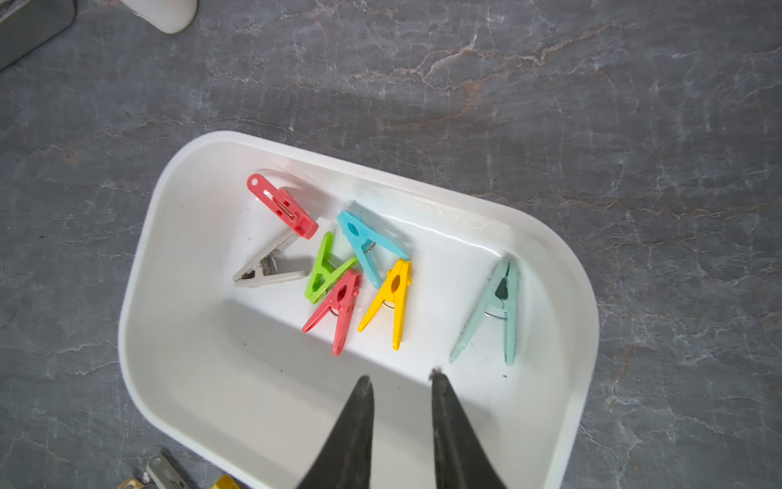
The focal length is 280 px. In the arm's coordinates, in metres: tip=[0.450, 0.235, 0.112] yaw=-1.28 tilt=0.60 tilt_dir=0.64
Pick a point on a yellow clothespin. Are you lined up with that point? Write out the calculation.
Yellow clothespin: pixel (392, 292)
Spot straight below the gripper: (428, 332)
Offset right in the picture ≈ -0.023 m
Offset up in the picture ≈ 0.025 m
Picture right, in the arm's axes = (cos(yaw), sin(yaw)) = (cos(-1.28), sin(-1.28)) = (0.287, -0.958)
Picture up, in the arm's axes = (-sin(yaw), cos(yaw)) = (0.958, 0.287)
Move = offset right * picture right + offset up * picture up = -0.023 * (0.287, -0.958) + 0.025 * (0.958, 0.287) = (0.017, 0.029) m
Target = tip + move = (0.450, 0.235) + (0.017, 0.029) = (0.467, 0.264) m
Distance to move = sqrt(0.017^2 + 0.029^2) = 0.034 m
Lined up (within 0.02 m)? 0.034 >= 0.02, so no
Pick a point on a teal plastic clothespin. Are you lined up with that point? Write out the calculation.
Teal plastic clothespin: pixel (498, 304)
Spot straight below the gripper: (428, 332)
Offset right in the picture ≈ 0.044 m
Offset up in the picture ≈ 0.020 m
Picture right, in the arm's axes = (cos(yaw), sin(yaw)) = (cos(-1.28), sin(-1.28)) = (0.287, -0.958)
Picture up, in the arm's axes = (-sin(yaw), cos(yaw)) = (0.958, 0.287)
Move = offset right * picture right + offset up * picture up = 0.044 * (0.287, -0.958) + 0.020 * (0.958, 0.287) = (0.032, -0.036) m
Target = tip + move = (0.450, 0.235) + (0.032, -0.036) = (0.482, 0.199) m
Distance to move = sqrt(0.032^2 + (-0.036)^2) = 0.048 m
Lined up (within 0.02 m)? 0.048 >= 0.02, so no
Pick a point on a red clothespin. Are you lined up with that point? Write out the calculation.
Red clothespin: pixel (275, 197)
Spot straight below the gripper: (428, 332)
Offset right in the picture ≈ -0.101 m
Offset up in the picture ≈ 0.084 m
Picture right, in the arm's axes = (cos(yaw), sin(yaw)) = (cos(-1.28), sin(-1.28)) = (0.287, -0.958)
Picture up, in the arm's axes = (-sin(yaw), cos(yaw)) = (0.958, 0.287)
Move = offset right * picture right + offset up * picture up = -0.101 * (0.287, -0.958) + 0.084 * (0.958, 0.287) = (0.051, 0.121) m
Target = tip + move = (0.450, 0.235) + (0.051, 0.121) = (0.501, 0.356) m
Distance to move = sqrt(0.051^2 + 0.121^2) = 0.131 m
Lined up (within 0.02 m)? 0.131 >= 0.02, so no
